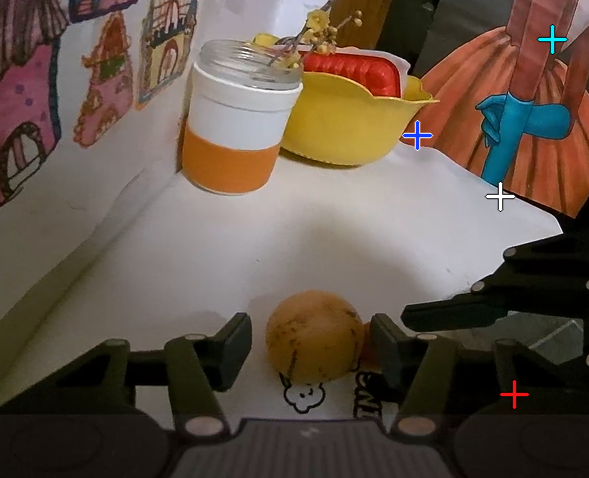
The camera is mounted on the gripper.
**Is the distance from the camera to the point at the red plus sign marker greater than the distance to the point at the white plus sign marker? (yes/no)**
No.

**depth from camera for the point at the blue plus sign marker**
72.8 centimeters.

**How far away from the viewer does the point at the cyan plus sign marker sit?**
53.9 centimeters.

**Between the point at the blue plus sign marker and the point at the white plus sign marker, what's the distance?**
31.4 centimeters.

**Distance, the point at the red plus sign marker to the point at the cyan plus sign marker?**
82.6 centimeters.

